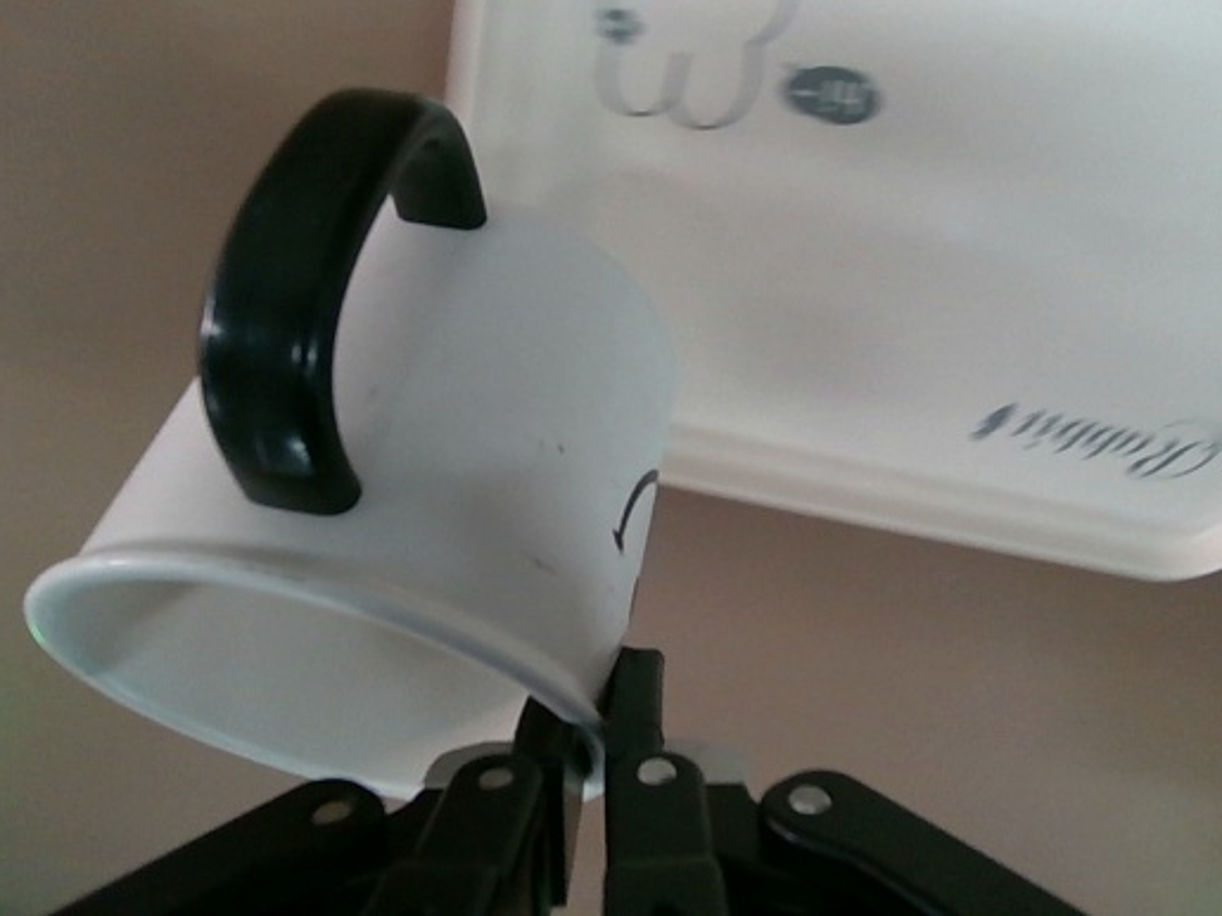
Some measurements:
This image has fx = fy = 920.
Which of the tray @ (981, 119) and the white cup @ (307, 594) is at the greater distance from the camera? The tray
